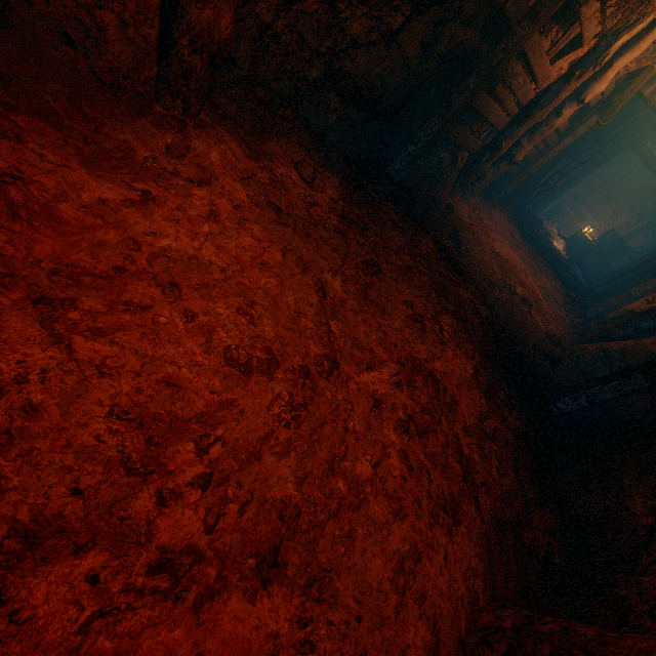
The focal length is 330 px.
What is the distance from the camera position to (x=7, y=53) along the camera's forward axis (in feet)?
6.31

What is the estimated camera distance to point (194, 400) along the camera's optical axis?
5.25 ft

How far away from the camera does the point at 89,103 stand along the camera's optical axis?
2.13 metres

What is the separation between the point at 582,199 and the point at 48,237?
78.3 ft

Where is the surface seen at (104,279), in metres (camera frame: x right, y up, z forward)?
(-1.17, 0.25, 1.71)

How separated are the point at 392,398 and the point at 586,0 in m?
5.80

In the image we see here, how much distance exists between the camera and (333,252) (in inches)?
121

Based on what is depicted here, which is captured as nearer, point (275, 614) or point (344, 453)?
point (275, 614)

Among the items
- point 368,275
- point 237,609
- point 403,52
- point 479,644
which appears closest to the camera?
point 237,609

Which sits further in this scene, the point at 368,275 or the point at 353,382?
the point at 368,275

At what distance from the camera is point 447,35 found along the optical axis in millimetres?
4070

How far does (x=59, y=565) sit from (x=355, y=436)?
4.86ft

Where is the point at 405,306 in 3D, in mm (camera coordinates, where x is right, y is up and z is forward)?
(753, 204, 3191)

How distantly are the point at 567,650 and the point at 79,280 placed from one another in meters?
2.88

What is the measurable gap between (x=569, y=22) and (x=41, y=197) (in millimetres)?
7248

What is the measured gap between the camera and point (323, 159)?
380 centimetres

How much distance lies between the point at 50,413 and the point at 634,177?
2394 cm

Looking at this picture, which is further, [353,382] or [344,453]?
[353,382]

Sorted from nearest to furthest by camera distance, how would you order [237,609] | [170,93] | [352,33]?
[237,609] < [170,93] < [352,33]

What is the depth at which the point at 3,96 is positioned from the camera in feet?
6.07

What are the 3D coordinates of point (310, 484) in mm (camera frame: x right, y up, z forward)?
(-97, -848, 1780)

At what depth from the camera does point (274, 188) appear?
2959 millimetres

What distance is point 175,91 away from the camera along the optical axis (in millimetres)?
2328
